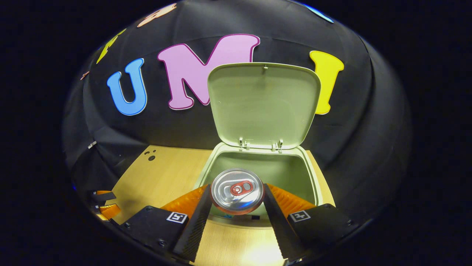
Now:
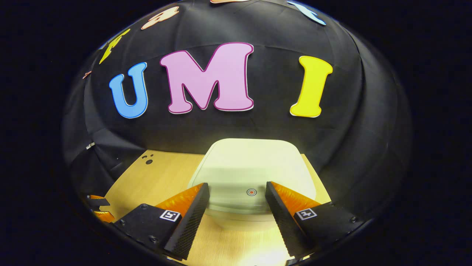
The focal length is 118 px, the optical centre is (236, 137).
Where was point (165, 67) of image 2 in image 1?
[163, 62]
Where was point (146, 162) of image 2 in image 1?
[148, 158]
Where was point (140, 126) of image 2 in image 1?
[140, 123]
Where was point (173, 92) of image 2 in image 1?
[173, 87]
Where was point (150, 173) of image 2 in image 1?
[153, 169]
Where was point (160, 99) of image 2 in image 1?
[160, 95]
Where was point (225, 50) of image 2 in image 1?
[228, 41]
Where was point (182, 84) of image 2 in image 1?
[182, 79]
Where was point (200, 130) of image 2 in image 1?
[203, 126]
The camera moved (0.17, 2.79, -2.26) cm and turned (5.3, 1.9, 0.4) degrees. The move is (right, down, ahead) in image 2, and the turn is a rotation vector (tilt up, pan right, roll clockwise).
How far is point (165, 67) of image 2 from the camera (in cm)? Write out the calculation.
Match in image 1: (163, 62)
Lens distortion: too large to triangulate
Estimated depth: about 30.8 cm
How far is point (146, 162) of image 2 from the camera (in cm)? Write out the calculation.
Match in image 1: (148, 158)
Lens distortion: too large to triangulate
Estimated depth: about 58.8 cm
